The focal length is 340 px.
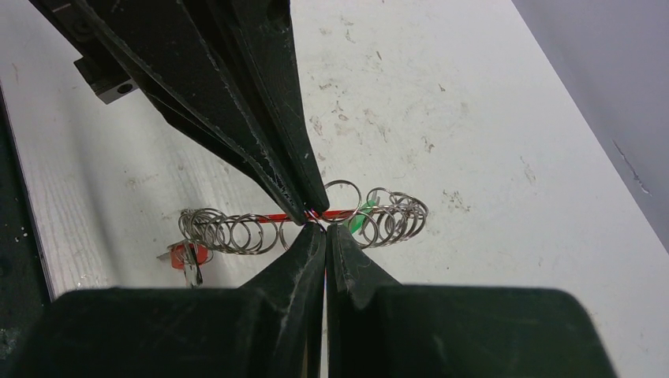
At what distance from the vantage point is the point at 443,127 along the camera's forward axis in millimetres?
408

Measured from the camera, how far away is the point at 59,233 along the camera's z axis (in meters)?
0.222

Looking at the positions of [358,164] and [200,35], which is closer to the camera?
[200,35]

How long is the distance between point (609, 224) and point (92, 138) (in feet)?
2.024

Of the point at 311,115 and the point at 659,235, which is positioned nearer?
the point at 311,115

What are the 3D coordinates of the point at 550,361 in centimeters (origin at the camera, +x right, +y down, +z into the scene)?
(1.9, 1.5, 3.0)

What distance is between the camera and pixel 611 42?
0.530 metres

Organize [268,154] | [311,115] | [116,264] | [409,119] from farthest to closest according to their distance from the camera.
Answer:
[409,119], [311,115], [116,264], [268,154]

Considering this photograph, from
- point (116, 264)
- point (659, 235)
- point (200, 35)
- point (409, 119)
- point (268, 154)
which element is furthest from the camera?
point (659, 235)

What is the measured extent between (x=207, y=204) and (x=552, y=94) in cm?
55.0

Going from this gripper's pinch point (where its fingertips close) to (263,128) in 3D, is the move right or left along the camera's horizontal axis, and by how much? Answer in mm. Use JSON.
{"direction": "left", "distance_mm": 20}

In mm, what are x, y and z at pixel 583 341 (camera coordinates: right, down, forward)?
(23, 14, 31)

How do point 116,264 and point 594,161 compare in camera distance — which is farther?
point 594,161

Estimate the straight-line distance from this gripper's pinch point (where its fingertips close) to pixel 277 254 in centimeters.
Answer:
13.8

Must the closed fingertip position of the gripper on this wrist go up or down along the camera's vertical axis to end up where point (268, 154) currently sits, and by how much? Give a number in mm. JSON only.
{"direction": "up", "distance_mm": 30}

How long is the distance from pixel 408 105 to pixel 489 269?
202mm

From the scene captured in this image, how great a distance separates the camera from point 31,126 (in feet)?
0.778

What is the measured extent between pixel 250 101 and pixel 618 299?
52.8 cm

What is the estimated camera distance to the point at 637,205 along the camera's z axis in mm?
523

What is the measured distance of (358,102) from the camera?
367mm

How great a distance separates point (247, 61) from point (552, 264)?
0.432 meters

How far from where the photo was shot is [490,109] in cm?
45.8

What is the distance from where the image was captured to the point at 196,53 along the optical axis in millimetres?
91

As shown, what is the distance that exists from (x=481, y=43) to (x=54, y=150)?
53.4 centimetres

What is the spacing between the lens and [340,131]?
0.343 metres

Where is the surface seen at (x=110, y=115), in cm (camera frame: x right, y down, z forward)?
(-17.0, -5.6, 26.0)

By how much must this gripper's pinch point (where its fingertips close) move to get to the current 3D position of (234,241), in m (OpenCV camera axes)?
(-0.073, 0.023, 0.118)
